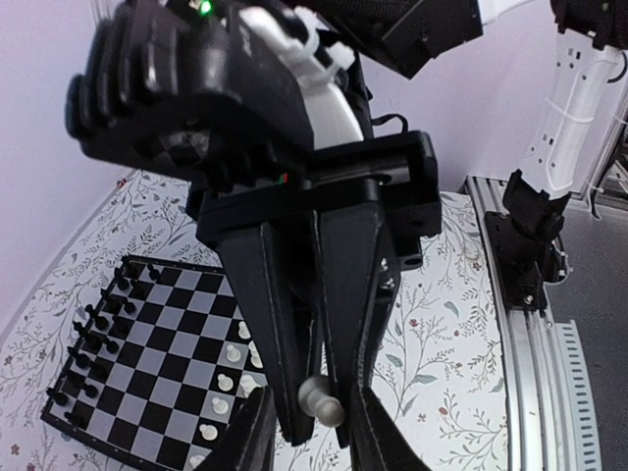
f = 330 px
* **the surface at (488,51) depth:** 0.455 m.
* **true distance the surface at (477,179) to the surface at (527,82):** 0.218 m.
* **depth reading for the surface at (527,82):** 0.472 m.
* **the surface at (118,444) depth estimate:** 0.261 m.
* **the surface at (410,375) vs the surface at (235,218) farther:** The surface at (410,375).
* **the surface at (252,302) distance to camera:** 0.108 m.
